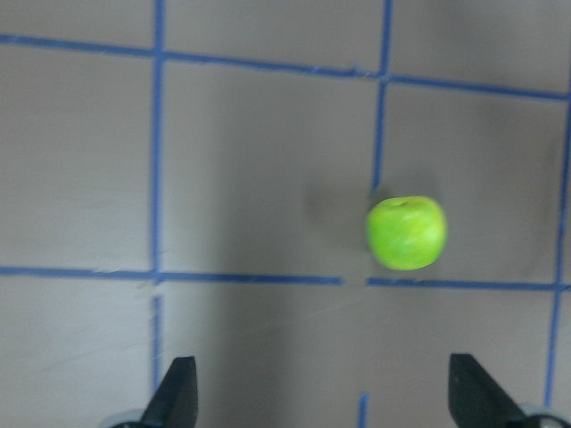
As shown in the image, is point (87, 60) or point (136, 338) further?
point (136, 338)

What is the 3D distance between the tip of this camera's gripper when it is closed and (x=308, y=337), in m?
0.33

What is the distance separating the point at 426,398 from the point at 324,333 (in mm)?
155

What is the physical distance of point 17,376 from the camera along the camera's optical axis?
1.448 ft

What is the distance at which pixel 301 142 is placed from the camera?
1.512 feet

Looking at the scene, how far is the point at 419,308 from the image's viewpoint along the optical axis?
49.5 cm

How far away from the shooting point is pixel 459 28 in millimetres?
476

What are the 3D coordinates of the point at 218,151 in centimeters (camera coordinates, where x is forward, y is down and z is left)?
(45.0, -7.0, 7.6)

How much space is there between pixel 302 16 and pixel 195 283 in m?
0.32

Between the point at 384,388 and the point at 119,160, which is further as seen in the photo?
the point at 384,388

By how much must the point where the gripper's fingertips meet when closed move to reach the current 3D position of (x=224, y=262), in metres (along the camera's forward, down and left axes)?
(0.300, -0.005, 0.083)

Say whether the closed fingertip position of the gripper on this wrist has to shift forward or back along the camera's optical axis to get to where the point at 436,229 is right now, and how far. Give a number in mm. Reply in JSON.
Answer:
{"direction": "forward", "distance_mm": 257}

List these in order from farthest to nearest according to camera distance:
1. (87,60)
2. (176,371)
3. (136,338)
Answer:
(136,338), (87,60), (176,371)

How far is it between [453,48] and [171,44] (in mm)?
316

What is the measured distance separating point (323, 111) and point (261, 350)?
0.28 m

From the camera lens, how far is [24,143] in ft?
1.39

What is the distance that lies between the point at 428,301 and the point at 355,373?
12.2 cm

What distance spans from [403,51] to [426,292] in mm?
282

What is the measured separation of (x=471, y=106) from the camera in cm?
48.5

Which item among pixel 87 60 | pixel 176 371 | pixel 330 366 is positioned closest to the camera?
pixel 176 371

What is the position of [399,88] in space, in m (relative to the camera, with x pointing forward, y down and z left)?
(0.471, -0.145, -0.127)

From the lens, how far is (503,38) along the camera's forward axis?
19.07 inches

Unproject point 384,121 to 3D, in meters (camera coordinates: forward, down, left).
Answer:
(0.472, -0.107, -0.111)

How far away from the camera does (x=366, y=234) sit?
1.572 ft

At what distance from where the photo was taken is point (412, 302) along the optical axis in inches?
19.42

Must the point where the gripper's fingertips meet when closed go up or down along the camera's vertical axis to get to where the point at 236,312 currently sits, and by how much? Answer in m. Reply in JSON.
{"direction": "down", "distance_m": 0.052}

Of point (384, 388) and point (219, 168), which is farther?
point (384, 388)
